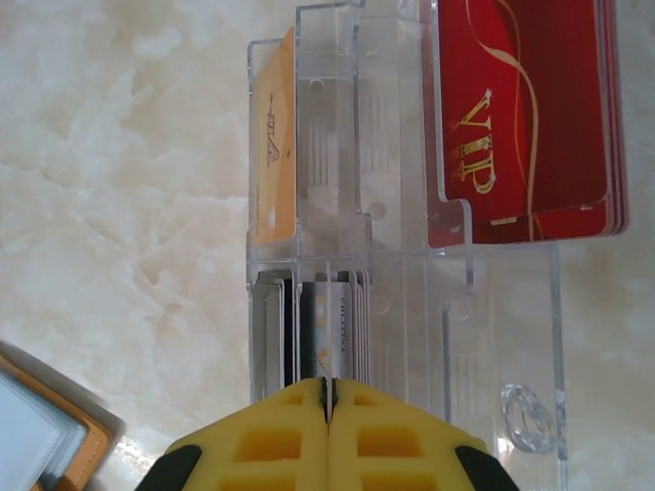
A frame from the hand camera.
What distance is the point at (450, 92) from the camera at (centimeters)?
12.1
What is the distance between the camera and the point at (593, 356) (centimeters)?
19.3
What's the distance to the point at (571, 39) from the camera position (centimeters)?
9.6
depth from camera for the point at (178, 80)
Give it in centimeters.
21.0
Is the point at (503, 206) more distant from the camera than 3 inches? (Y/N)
Y.
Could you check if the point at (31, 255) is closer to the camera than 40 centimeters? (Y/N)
Y.
